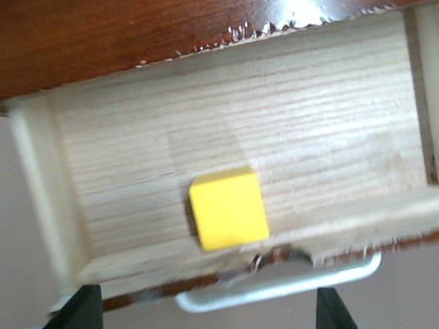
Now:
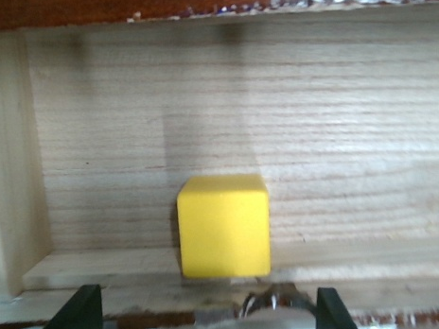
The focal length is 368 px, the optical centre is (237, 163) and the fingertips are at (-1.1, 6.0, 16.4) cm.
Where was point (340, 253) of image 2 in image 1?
[322, 216]
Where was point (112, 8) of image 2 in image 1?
[125, 61]
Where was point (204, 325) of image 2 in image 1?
[226, 281]
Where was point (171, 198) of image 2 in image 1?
[183, 196]
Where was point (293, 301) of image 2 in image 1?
[291, 255]
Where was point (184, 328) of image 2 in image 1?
[211, 287]
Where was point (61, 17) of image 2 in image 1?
[90, 72]
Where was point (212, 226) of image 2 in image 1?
[220, 208]
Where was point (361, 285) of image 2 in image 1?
[341, 235]
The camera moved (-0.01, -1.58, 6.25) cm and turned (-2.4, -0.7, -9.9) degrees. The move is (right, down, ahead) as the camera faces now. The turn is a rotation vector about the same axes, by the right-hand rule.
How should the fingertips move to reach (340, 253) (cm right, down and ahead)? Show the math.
Same point in image 1: (322, 216)
Lens distortion: small
With the camera's turn undone = (322, 216) rotated by (2.4, 0.7, 9.9) degrees = (317, 215)
Parallax in y = 215 - 253 = -38 px
Pixels from centre = 215 - 163 = 52 px
Depth = (focal length * move down - pixels from centre * move ahead) / parallax = (368 * (-1.58) - 52 * 6.25) / (-38) = (-581.44 - 325) / (-38) = -906.44 / (-38) = 23.9 cm
Right of the camera = (x - centre x) * depth / focal length = (340 - 237) * 23.9 / 368 = 6.7 cm
Down from the camera = (y - centre y) * depth / focal length = (253 - 163) * 23.9 / 368 = 5.8 cm
Offset = (right, down, depth) - fingertips = (6.7, 5.8, 23.9) - (-1.1, 6.0, 16.4) = (7.8, -0.2, 7.5) cm
Is that point where the fingertips would close? no
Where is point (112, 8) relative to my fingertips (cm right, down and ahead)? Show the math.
Same point in image 1: (125, 61)
Lens distortion: small
With the camera's turn undone = (125, 61) rotated by (2.4, 0.7, 9.9) degrees = (149, 27)
Parallax in x = 149 - 112 = 37 px
Pixels from centre = 149 - 237 = -88 px
Depth = (focal length * move right - pixels from centre * move ahead) / parallax = (368 * (-0.01) - (-88) * 6.25) / 37 = (-3.68 - (-550)) / 37 = 546.32 / 37 = 14.8 cm
Right of the camera = (x - centre x) * depth / focal length = (112 - 237) * 14.8 / 368 = -5.0 cm
Down from the camera = (y - centre y) * depth / focal length = (8 - 163) * 14.8 / 368 = -6.2 cm
Offset = (right, down, depth) - fingertips = (-5.0, -6.2, 14.8) - (-1.1, 6.0, 16.4) = (-3.9, -12.2, -1.6) cm
Is that point where the fingertips would close? no
